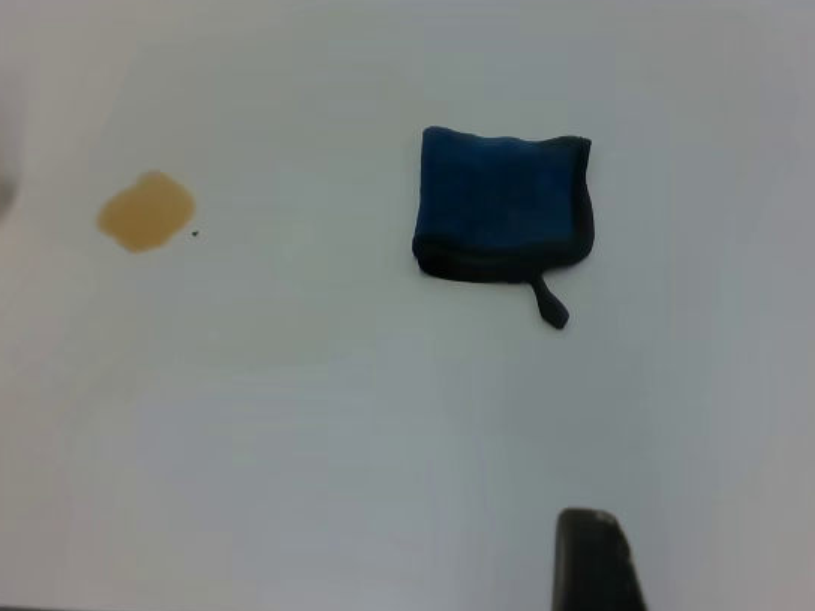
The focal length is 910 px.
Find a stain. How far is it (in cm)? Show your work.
Pixel: (149, 211)
Opposite edges: (116, 240), (179, 184)
Span in the image = sqrt((179 - 116)**2 + (240 - 184)**2) = 84 px
Physical span ~ 5.7 cm
Depth = focal length * physical span / span in the image = 910 * 5.7 / 84 = 61.8 cm
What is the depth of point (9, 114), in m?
0.660
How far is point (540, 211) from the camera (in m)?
0.576
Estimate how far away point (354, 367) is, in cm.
53.1
